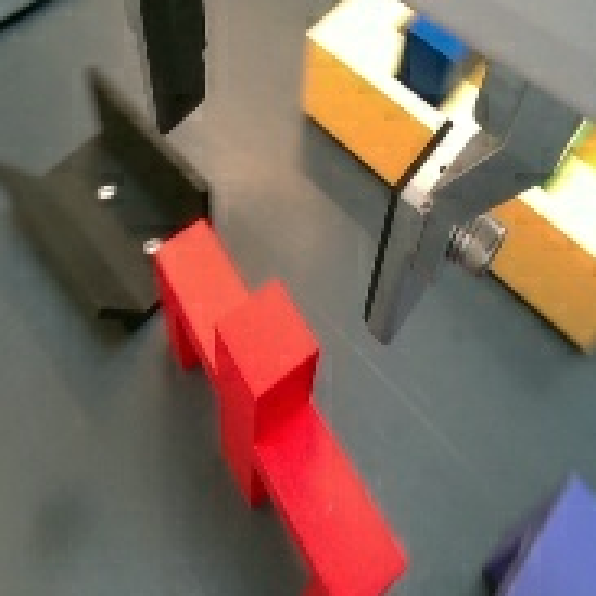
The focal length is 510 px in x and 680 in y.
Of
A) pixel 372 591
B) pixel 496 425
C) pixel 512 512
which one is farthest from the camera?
pixel 496 425

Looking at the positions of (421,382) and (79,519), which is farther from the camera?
(421,382)

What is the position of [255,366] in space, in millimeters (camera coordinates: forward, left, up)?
(192, 16, -19)

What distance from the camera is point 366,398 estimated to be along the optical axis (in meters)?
0.303

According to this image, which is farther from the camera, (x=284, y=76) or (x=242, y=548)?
(x=284, y=76)

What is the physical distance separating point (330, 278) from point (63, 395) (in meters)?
0.174

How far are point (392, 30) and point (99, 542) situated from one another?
12.28 inches

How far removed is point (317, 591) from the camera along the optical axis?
0.208 meters

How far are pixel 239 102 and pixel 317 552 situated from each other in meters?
0.286

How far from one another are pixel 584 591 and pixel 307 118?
11.50 inches

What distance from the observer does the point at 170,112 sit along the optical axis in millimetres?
173

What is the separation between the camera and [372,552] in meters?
0.200

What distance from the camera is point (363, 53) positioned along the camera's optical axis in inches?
13.91

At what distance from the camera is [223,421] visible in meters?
0.250

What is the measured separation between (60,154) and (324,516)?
0.938 feet

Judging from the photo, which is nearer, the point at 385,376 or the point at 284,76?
the point at 385,376

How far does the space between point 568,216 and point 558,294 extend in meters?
0.038

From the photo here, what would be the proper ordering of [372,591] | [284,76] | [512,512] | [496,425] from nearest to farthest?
[372,591] → [512,512] → [496,425] → [284,76]

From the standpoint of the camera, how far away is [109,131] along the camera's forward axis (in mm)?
354

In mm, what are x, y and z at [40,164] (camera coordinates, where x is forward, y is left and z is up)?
(357, 190, 74)

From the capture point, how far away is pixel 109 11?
44.0 centimetres

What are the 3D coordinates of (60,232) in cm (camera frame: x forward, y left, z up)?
(30.3, 14.8, 3.1)

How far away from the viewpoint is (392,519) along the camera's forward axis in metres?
0.274
